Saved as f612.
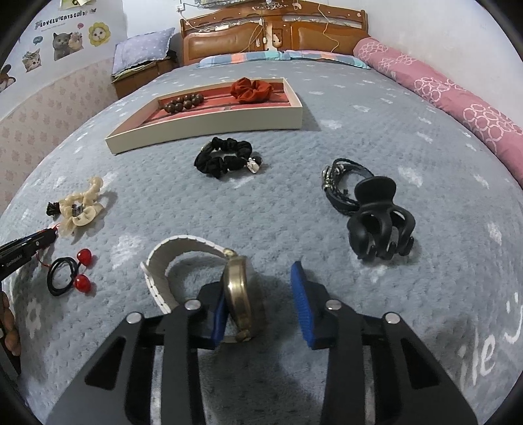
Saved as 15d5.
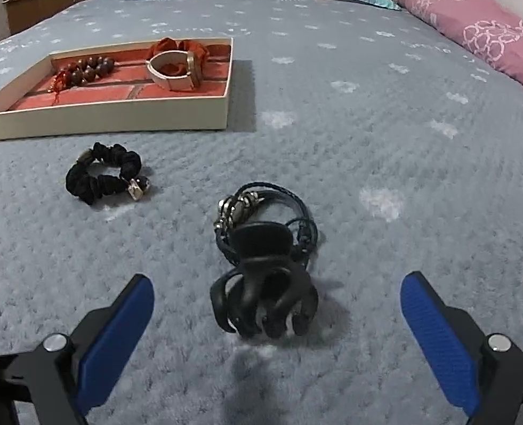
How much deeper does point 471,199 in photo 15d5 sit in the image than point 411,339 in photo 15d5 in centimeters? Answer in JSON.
{"result_cm": 8.6}
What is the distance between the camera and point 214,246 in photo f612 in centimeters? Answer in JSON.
{"result_cm": 11.4}
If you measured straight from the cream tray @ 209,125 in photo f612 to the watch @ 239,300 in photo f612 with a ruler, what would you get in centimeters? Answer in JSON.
{"result_cm": 24.9}
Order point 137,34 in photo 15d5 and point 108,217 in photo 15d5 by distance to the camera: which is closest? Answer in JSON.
{"result": "point 108,217 in photo 15d5"}
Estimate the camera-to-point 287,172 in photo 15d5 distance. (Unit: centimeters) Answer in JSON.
{"result_cm": 26.1}
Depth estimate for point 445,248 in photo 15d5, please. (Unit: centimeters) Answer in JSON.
{"result_cm": 19.7}
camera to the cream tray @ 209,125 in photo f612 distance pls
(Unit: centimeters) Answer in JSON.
{"result_cm": 25.7}
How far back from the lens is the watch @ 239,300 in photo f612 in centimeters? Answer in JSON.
{"result_cm": 7.9}
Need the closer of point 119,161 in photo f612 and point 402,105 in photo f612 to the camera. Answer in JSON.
{"result": "point 119,161 in photo f612"}
